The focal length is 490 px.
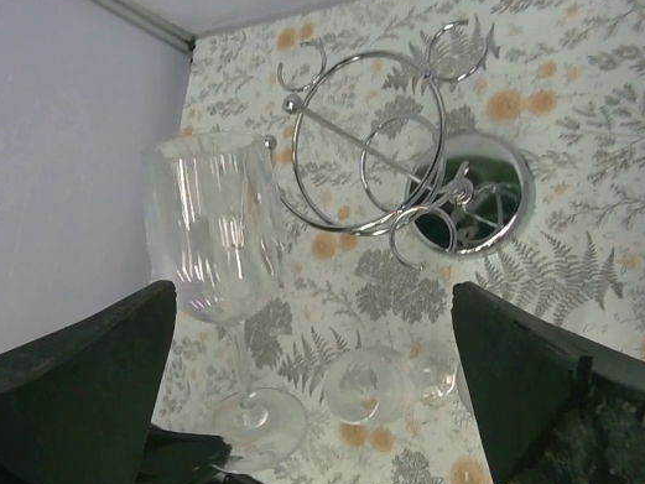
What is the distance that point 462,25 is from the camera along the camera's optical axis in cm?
60.1

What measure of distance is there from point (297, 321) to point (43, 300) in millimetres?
449

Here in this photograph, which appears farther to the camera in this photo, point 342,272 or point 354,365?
point 342,272

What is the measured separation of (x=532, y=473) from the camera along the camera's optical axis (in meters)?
0.095

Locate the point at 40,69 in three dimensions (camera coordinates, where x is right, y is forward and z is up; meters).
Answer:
(-0.454, 0.757, 0.277)

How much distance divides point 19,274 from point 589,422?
872 millimetres

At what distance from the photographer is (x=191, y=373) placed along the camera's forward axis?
2.584 ft

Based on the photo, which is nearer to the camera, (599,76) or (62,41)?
(599,76)

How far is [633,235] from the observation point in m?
0.465

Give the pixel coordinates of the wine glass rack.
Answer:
(410, 167)

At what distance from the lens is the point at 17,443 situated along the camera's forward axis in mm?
71

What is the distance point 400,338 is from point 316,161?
28.0 centimetres

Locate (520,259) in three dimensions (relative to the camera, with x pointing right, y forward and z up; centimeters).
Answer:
(21.2, 52.2, -1.8)

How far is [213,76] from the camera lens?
0.872 m

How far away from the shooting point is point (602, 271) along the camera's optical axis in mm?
476

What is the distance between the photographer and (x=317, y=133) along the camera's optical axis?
71.0cm

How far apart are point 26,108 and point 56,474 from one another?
0.829 meters

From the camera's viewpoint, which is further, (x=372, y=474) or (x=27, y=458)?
(x=372, y=474)
